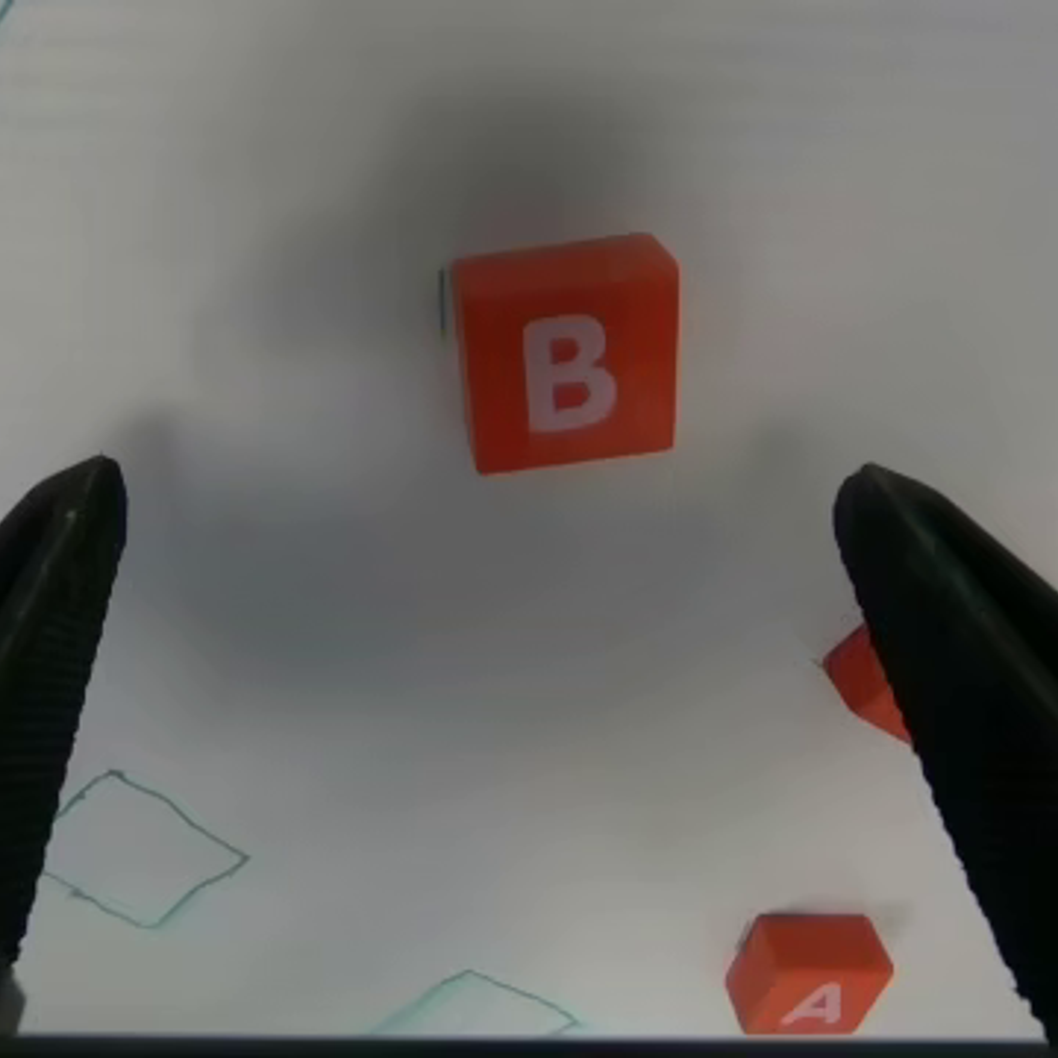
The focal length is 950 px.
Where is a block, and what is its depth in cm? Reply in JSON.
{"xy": [565, 310], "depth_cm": 12.7}
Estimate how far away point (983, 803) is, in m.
0.10
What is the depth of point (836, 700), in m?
0.20
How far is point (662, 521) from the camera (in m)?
0.17
